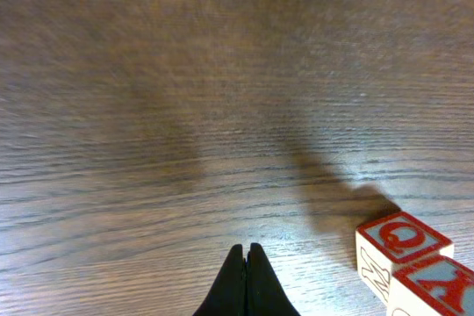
Q: Tell me the up/down offset of the red-bordered block at (438, 288) relative to the end effector's line of sight in the wrist image. Reply in plain English.
A: The tool-frame vertical offset from the gripper line to the red-bordered block at (438, 288) comes out to 1.6 cm down.
Q: Must the jaws be moved left so they line up with the red-bordered block at (438, 288)? Yes or no?
A: No
